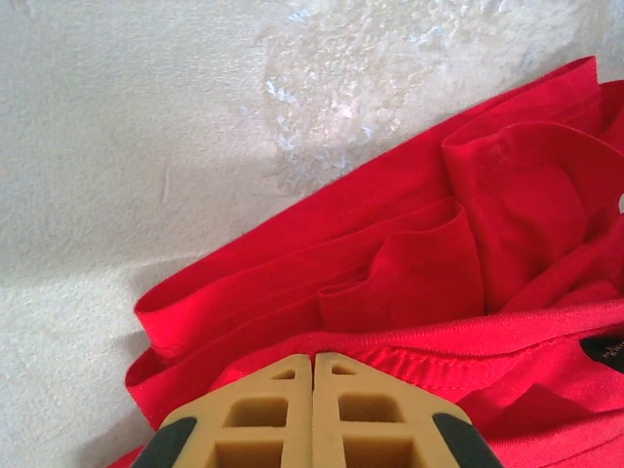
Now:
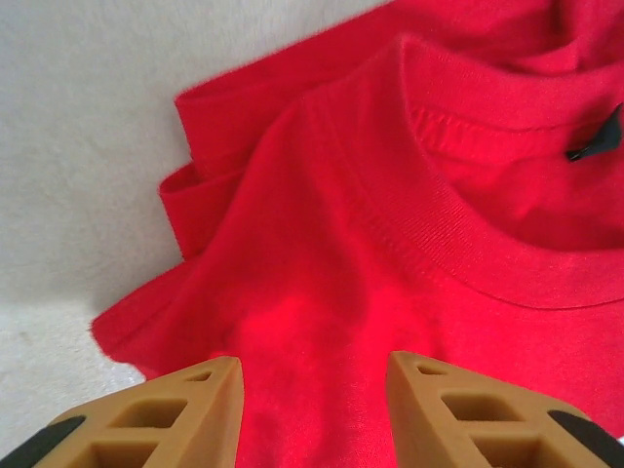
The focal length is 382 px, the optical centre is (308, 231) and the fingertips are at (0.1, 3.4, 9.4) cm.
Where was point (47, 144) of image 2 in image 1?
[5, 338]
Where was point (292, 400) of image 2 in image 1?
out of view
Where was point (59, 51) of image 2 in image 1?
[11, 263]
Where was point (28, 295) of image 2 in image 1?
out of view
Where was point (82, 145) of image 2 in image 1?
[36, 333]
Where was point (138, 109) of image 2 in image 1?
[85, 296]
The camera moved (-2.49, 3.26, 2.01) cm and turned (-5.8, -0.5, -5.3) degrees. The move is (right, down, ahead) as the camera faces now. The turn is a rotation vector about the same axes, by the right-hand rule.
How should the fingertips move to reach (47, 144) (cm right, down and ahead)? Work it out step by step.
Match in image 1: (5, 338)
Lens distortion: small
With the camera's turn undone = (5, 338) rotated by (5.8, 0.5, 5.3) degrees = (9, 270)
Disparity in y = 270 - 144 = 126 px
Pixels from centre = 270 - 231 = 39 px
Depth = (focal length * move down - pixels from centre * move ahead) / disparity = (382 * 3.26 - 39 * 2.01) / 126 = (1245.32 - 78.39) / 126 = 1166.93 / 126 = 9.3 cm
Right of the camera = (x - centre x) * depth / focal length = (47 - 308) * 9.3 / 382 = -6.4 cm
Down from the camera = (y - centre y) * depth / focal length = (144 - 231) * 9.3 / 382 = -2.1 cm
From the fingertips = (right, down, depth) - fingertips = (-6.4, -2.1, 9.3) - (0.1, 3.4, 9.4) = (-6.5, -5.5, -0.1) cm
Between the fingers? no
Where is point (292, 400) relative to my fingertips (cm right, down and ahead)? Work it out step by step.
Match in image 1: out of view, so can't triangulate
Estimated depth ~ 12.2 cm
Right of the camera = (x - centre x) * depth / focal length = (292 - 308) * 12.2 / 382 = -0.5 cm
Down from the camera = (y - centre y) * depth / focal length = (400 - 231) * 12.2 / 382 = 5.4 cm
From the fingertips = (right, down, depth) - fingertips = (-0.5, 5.4, 12.2) - (0.1, 3.4, 9.4) = (-0.6, 2.0, 2.8) cm
Between the fingers? no
